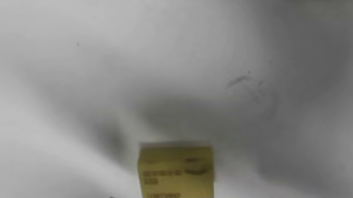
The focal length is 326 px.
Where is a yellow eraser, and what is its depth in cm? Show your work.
Pixel: (177, 171)
Edge pixels: (137, 171), (213, 170)
Apparent size = √((213 - 137)² + (171 - 170)²) = 76 px
Actual size ≈ 3.3 cm
Depth = focal length · actual size / apparent size = 326 · 3.3 / 76 = 14.2 cm
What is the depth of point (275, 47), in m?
0.12
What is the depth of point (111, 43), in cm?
12.4
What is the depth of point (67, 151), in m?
0.15
